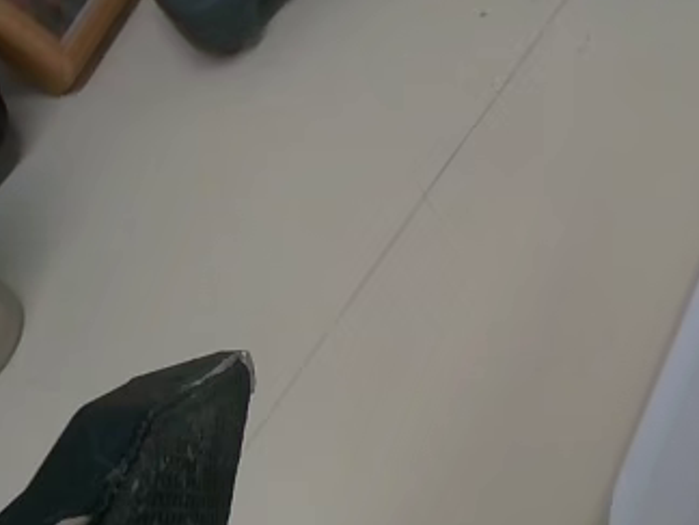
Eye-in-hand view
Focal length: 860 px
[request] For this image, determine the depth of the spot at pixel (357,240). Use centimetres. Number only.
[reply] 34.8
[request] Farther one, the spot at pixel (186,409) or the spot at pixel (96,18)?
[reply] spot at pixel (96,18)
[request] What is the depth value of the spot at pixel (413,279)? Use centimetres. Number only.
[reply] 32.5
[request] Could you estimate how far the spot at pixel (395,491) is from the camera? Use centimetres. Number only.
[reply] 27.5
